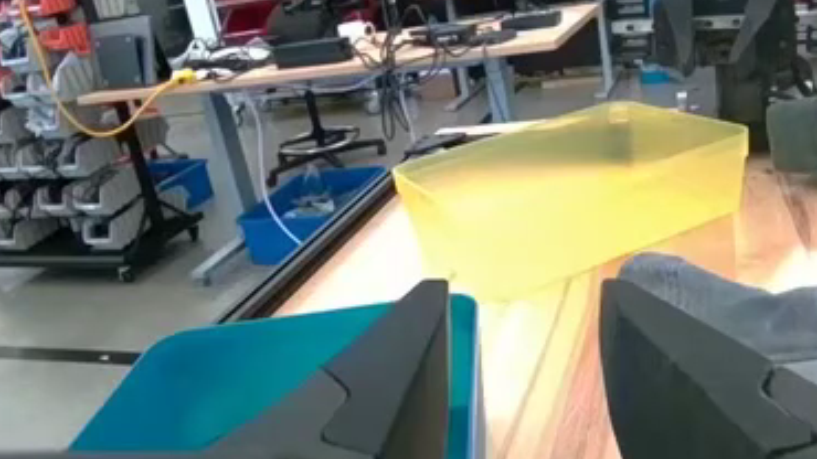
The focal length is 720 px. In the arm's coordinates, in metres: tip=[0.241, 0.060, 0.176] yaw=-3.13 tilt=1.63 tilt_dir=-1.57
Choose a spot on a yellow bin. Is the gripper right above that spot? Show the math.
Yellow bin: at (573, 208)
Going straight down, the gripper lands: below the image
Error right in the image ≈ 0.052 m
Error up in the image ≈ 0.397 m
Image right, in the arm's axes = (cos(yaw), sin(yaw)) = (cos(-3.13), sin(-3.13)) = (-1.000, -0.012)
Image up, in the arm's axes = (-sin(yaw), cos(yaw)) = (0.012, -1.000)
Move = error right × image right + error up × image up = 0.052 × (-1.000, -0.012) + 0.397 × (0.012, -1.000) = (-0.047, -0.398) m
New position = tip + move = (0.241, 0.060) + (-0.047, -0.398) = (0.194, -0.338) m
Length of the move = √((-0.047)² + (-0.398)²) = 0.401 m
Lined up (within 0.02 m)? 0.401 ≥ 0.02, so no
